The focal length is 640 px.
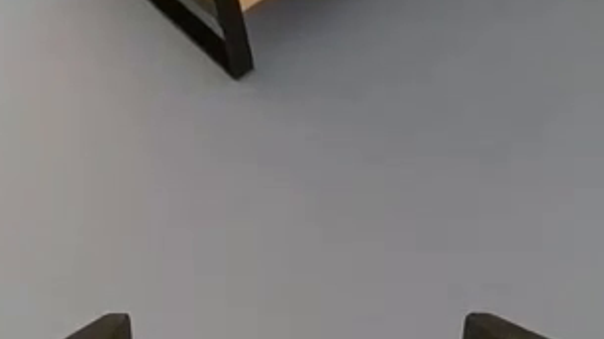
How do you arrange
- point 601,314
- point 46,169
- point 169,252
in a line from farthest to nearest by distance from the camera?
point 46,169 → point 169,252 → point 601,314

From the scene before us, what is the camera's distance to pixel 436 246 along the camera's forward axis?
0.828ft

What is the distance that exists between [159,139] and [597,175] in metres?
0.18

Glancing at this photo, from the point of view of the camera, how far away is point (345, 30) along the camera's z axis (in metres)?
0.32

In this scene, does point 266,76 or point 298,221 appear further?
point 266,76

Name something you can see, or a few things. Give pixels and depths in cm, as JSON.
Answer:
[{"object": "blue-grey tabletop", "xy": [385, 169], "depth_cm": 27.4}]

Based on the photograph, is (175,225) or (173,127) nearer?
(175,225)

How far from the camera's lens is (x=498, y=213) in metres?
0.26

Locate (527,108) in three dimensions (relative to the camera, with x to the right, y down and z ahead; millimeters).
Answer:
(94, -25, 286)

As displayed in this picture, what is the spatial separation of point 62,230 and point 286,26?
0.14 m

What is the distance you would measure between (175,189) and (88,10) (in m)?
0.13

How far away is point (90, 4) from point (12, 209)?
12.7cm

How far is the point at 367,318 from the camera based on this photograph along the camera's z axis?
0.24m

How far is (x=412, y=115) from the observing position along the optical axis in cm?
28.7

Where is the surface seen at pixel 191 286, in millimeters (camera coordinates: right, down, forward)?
(-44, 46, 249)

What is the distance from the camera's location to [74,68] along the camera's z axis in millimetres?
320

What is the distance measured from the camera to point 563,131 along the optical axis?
277 mm

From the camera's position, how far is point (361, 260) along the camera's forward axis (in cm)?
25.1
